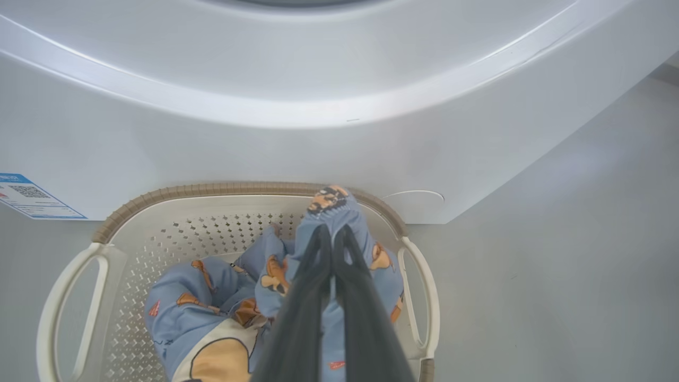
the spot at (79, 222) behind the spot at (283, 133) (depth)	0.118 m
measured depth of the spot at (124, 300)	0.227 m
point-to-point distance the spot at (124, 300)–the spot at (283, 133)	0.204 m
measured depth of the spot at (382, 73)	0.179 m
nearer the camera, the spot at (402, 155) or the spot at (116, 40)	The spot at (116, 40)
